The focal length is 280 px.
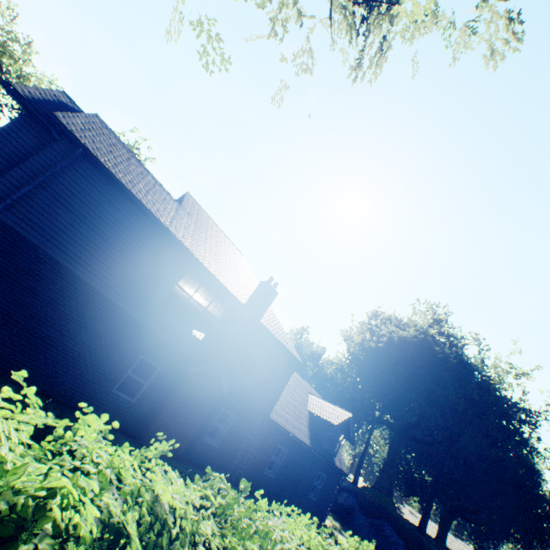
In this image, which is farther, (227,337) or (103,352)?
(227,337)

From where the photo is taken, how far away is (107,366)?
404 inches

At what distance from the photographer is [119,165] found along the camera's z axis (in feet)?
35.7

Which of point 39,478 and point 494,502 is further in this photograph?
point 494,502

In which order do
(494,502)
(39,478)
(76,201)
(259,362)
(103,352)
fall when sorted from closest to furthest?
(39,478), (76,201), (103,352), (259,362), (494,502)

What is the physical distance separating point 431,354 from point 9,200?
44.6 meters

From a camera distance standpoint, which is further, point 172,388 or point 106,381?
point 172,388

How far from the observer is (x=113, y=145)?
451 inches

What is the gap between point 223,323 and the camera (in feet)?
44.0

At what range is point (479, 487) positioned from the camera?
43.4 meters

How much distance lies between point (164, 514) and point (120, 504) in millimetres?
392

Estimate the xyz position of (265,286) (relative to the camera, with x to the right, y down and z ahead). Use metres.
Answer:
(-0.51, 0.60, 14.27)

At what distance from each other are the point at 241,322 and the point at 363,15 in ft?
37.6

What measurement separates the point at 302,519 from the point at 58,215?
35.9ft

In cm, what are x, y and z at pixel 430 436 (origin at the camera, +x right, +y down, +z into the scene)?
(2543, 2628, 4484)

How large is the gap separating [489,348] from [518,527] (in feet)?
83.9

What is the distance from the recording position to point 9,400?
7.13 metres

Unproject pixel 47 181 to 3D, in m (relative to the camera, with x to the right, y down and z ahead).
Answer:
(-7.43, -3.05, 8.99)

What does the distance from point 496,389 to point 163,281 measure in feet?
122

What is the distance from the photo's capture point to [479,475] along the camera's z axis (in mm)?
38438

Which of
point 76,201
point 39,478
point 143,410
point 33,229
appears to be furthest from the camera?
point 143,410

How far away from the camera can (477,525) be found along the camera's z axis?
48281 millimetres

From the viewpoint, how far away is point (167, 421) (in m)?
11.2
